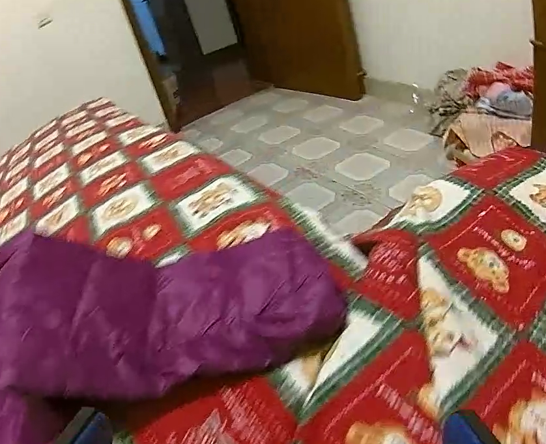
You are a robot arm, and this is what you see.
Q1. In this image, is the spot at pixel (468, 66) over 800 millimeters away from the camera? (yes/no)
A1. yes

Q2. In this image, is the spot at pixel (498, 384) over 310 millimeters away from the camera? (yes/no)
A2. no

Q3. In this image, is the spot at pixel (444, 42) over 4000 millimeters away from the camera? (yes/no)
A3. no

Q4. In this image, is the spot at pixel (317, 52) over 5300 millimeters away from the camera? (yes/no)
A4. no

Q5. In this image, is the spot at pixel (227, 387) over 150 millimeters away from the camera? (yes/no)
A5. yes

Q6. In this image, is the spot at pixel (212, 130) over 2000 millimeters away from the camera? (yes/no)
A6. yes

